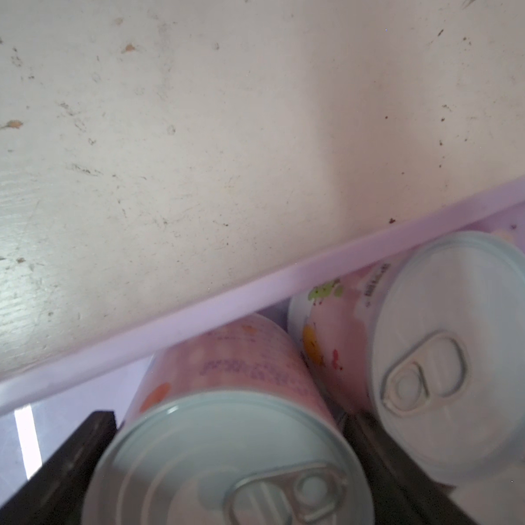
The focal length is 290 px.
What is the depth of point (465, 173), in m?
0.176
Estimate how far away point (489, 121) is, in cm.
17.9
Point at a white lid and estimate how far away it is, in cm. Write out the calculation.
Position in the image: (467, 341)
Endpoints: (465, 232), (465, 481)
Span in the image = 481 − 232 = 249 px
Real span ≈ 7.4 cm
Distance from the camera = focal length × real span / span in the image = 290 × 7.4 / 249 = 8.6 cm
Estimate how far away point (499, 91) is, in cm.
18.1
